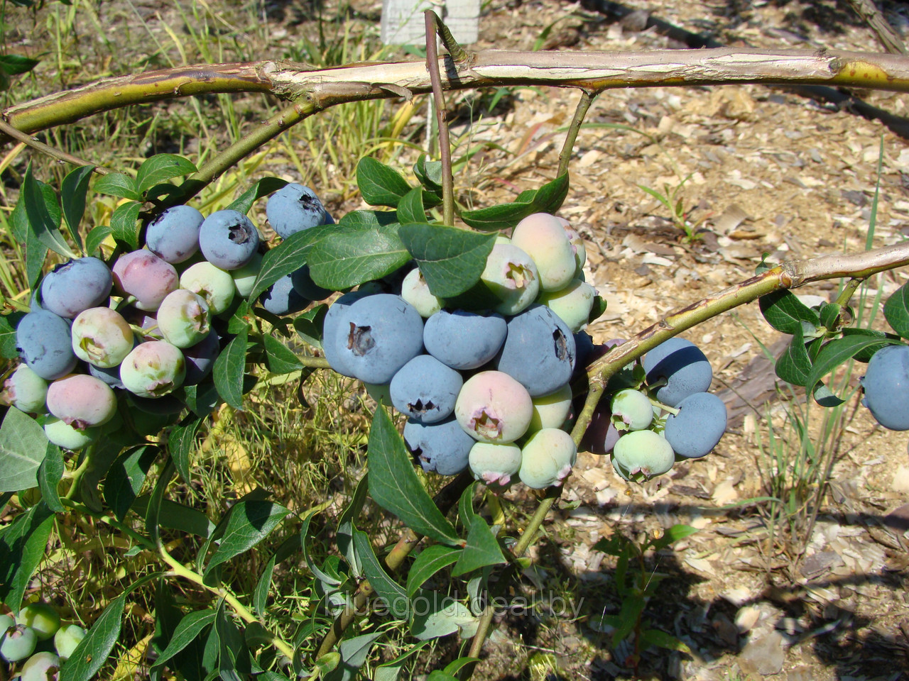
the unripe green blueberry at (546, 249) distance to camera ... 16.7 centimeters.
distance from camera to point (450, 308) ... 16.2 centimeters.
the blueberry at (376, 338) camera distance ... 16.1 centimeters.
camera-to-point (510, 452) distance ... 16.7 centimeters.
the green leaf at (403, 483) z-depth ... 16.8 centimeters.
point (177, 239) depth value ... 18.3 centimeters.
